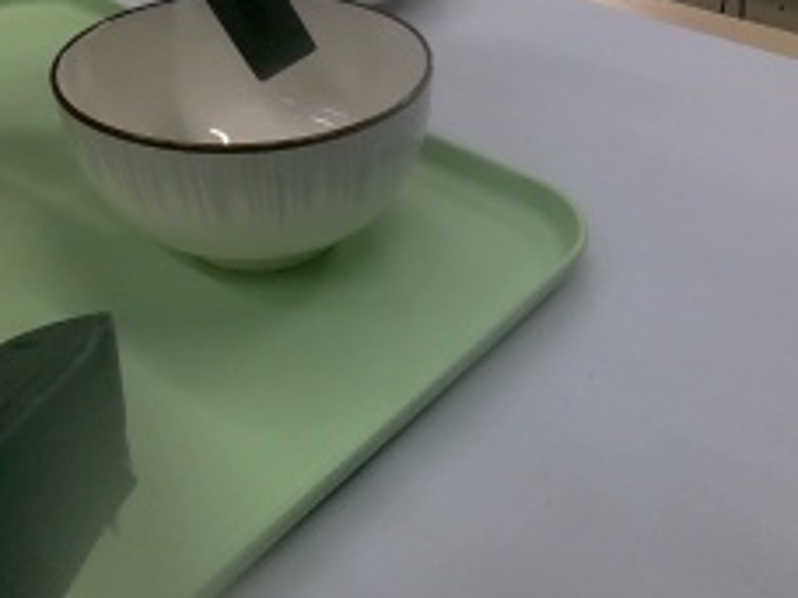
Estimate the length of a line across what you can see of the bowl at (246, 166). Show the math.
True size ≈ 9.8 cm
Opposite edges: (71, 132), (421, 132)
Apparent size = 421 - 71 = 350 px
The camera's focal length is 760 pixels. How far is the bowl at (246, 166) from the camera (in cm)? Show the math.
Distance from the camera = focal length × true size / apparent size = 760 × 9.8 / 350 = 21.3 cm
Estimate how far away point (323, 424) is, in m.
0.21
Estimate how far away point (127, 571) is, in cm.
17.2
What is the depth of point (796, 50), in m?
0.47
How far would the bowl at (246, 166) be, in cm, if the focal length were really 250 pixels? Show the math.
Distance from the camera = focal length × true size / apparent size = 250 × 9.8 / 350 = 7.0 cm
